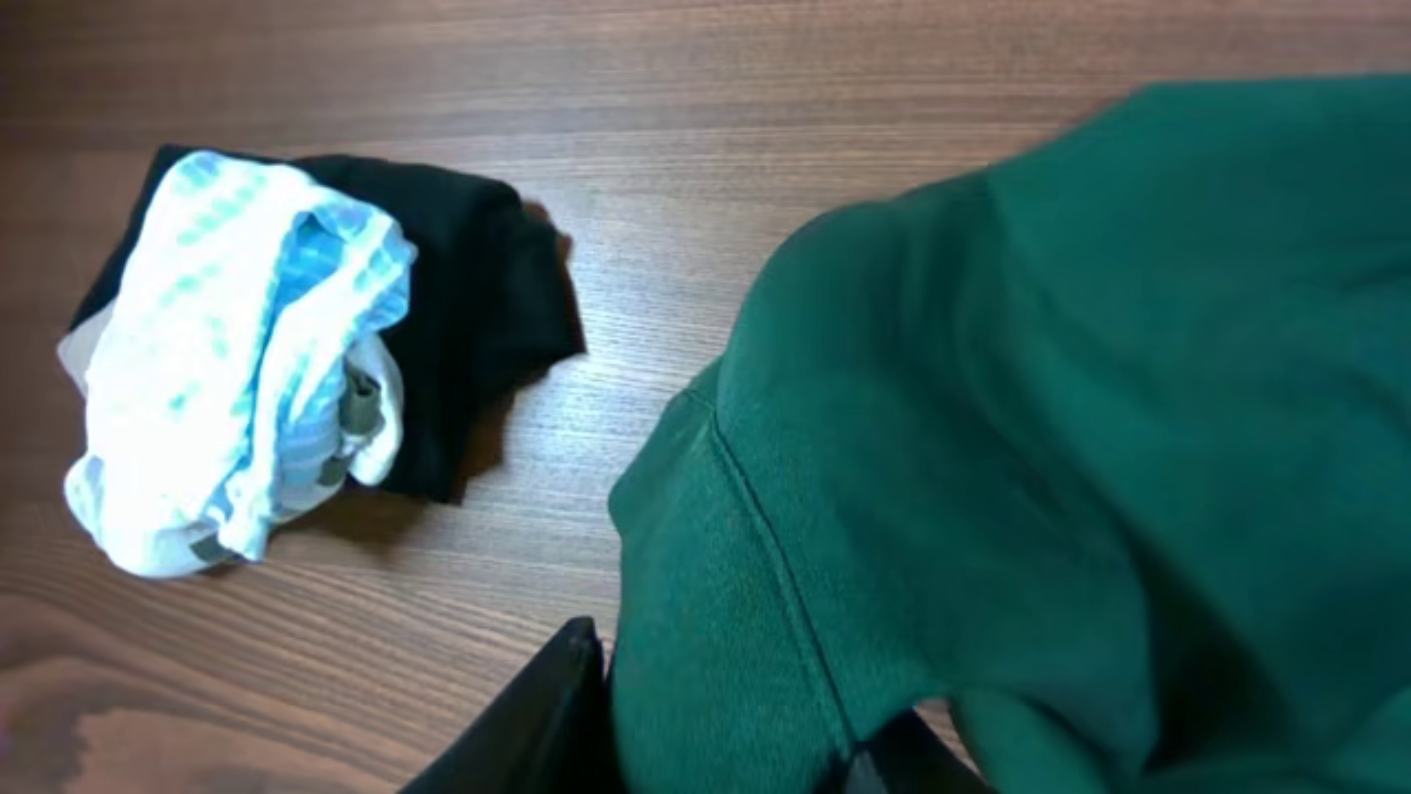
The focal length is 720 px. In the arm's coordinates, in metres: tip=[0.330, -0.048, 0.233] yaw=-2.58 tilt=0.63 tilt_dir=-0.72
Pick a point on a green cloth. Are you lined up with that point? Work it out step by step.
Green cloth: pixel (1059, 398)
Spot straight below the gripper: (808, 547)
Error right in the image ≈ 0.110 m
Error up in the image ≈ 0.066 m
Image right, in the arm's axes = (cos(yaw), sin(yaw)) = (cos(-2.58), sin(-2.58)) = (-0.846, -0.533)
Image up, in the arm's axes = (-sin(yaw), cos(yaw)) = (0.533, -0.846)
Move = error right · image right + error up · image up = 0.110 · (-0.846, -0.533) + 0.066 · (0.533, -0.846) = (-0.058, -0.114) m
Target = tip + move = (0.330, -0.048) + (-0.058, -0.114) = (0.272, -0.162) m
Length of the move = √((-0.058)² + (-0.114)²) = 0.128 m
Lined up (within 0.02 m)? 0.128 ≥ 0.02, so no
